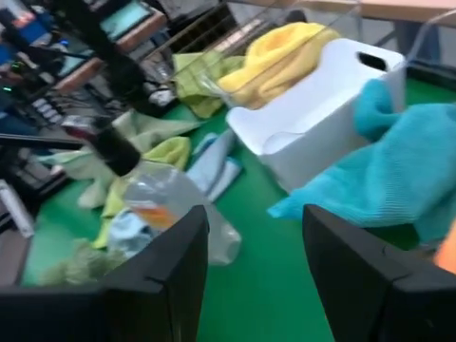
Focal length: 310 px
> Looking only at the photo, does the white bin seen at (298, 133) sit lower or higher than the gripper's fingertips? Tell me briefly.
In the photo, the white bin seen at (298, 133) appears higher than the gripper's fingertips.
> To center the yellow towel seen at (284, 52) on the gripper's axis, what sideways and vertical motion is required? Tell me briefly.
Move the gripper 0.074m to the right and 0.059m up.
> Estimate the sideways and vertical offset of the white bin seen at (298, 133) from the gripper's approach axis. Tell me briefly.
Move the gripper 0.068m to the right and 0.024m down.
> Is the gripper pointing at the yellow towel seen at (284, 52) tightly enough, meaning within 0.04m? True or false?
False.
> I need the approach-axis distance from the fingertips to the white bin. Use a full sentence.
Along the gripper's pointing direction, the white bin lies ahead of the fingertips by 0.228m.
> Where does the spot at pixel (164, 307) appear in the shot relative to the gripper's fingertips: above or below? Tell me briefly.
The spot at pixel (164, 307) appears below the gripper's fingertips in the shot.
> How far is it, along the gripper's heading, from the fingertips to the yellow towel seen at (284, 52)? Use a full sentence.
The fingertips would draw level with the yellow towel seen at (284, 52) after a forward move of 0.377m.
